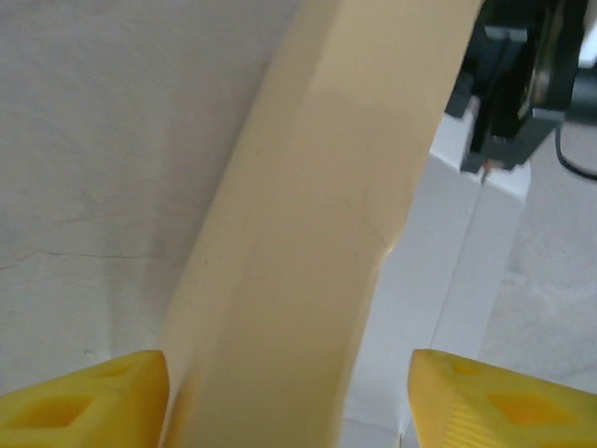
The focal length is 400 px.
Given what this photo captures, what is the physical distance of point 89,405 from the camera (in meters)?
0.067

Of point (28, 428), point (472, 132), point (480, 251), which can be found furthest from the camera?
point (480, 251)

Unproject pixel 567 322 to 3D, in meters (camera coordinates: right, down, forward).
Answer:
(0.231, 0.084, 0.347)

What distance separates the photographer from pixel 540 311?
0.334 m

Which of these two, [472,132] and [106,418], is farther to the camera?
[472,132]

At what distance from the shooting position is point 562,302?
1.126ft

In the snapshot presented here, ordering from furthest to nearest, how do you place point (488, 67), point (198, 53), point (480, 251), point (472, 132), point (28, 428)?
1. point (480, 251)
2. point (198, 53)
3. point (472, 132)
4. point (488, 67)
5. point (28, 428)

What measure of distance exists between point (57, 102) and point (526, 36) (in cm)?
21.3

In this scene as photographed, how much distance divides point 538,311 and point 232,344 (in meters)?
0.336

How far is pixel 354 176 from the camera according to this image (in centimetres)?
8.7

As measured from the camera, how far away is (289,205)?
3.29 inches

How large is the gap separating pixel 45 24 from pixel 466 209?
289 millimetres

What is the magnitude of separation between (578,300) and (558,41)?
29.6cm

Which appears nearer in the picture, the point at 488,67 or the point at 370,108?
the point at 370,108

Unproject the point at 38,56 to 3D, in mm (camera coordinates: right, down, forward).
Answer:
(-132, -85, 195)

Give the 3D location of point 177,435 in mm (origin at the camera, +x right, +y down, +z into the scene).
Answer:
(-23, 41, 75)

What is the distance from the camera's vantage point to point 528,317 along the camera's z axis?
1.081 feet

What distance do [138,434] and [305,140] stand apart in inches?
2.69

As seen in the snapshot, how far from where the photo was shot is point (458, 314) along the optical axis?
0.301 meters

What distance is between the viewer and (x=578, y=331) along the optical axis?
13.87 inches

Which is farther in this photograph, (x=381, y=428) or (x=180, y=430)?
(x=381, y=428)

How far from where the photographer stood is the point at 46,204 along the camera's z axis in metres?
0.199

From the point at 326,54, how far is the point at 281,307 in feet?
0.189
